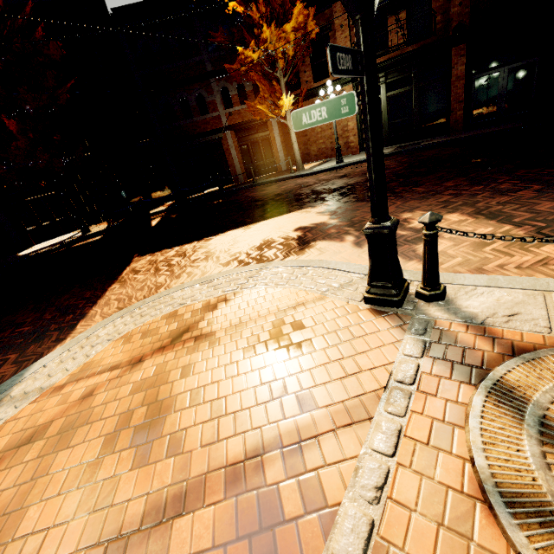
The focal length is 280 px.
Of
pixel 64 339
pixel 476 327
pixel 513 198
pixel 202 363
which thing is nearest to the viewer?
pixel 476 327

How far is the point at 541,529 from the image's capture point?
3.99ft

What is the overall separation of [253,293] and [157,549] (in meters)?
2.94

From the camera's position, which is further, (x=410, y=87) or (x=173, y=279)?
(x=410, y=87)

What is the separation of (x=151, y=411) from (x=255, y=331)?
1.26 m

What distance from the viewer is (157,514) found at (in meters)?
1.67

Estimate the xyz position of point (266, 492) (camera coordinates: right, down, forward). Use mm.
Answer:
(-64, 1275, 1635)

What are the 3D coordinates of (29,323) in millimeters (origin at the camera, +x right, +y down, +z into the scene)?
(-4782, 896, 5359)

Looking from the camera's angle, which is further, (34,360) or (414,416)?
(34,360)

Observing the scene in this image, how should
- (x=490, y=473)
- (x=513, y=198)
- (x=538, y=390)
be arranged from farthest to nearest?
(x=513, y=198), (x=538, y=390), (x=490, y=473)

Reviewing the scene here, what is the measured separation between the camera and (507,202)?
485 centimetres

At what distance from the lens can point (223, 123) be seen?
17.1 m

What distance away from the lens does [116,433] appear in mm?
2295

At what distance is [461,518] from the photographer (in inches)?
52.9

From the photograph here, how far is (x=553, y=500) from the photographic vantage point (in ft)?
4.22

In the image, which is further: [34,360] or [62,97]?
[62,97]

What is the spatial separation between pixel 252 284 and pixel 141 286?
274 cm

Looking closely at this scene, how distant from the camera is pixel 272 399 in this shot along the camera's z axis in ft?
7.27

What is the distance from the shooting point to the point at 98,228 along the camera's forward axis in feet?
48.5

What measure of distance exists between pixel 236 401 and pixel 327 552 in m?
1.15

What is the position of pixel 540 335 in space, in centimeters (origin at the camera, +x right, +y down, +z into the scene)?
(204, 45, 214)

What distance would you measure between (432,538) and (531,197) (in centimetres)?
570

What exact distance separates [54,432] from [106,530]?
1.26 metres
